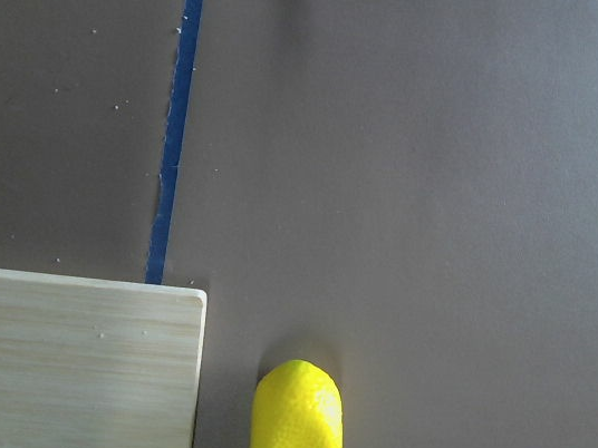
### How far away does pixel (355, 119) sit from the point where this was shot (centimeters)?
30.9cm

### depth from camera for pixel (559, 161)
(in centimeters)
32.0cm

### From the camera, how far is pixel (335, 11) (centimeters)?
30.1cm

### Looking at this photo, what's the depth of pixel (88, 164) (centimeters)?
30.3cm

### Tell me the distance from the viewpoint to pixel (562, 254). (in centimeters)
32.8cm

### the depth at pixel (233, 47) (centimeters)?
30.0cm

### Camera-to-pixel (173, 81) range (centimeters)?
30.0cm

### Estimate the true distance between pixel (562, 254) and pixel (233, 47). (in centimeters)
24.3cm

